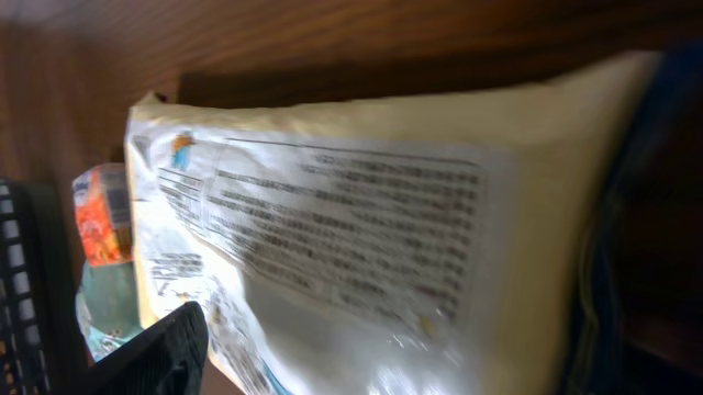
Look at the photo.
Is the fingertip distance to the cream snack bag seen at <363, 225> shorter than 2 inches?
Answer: yes
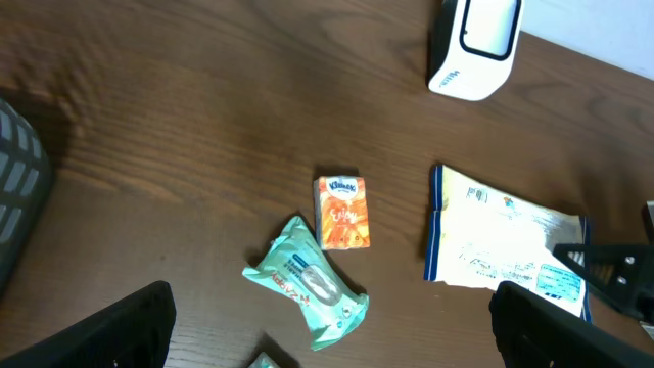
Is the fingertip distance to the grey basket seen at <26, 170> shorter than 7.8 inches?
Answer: no
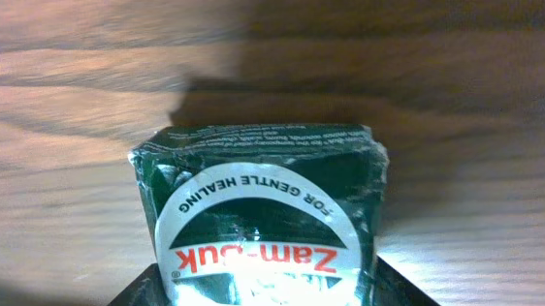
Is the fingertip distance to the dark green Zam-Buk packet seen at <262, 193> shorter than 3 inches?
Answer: yes
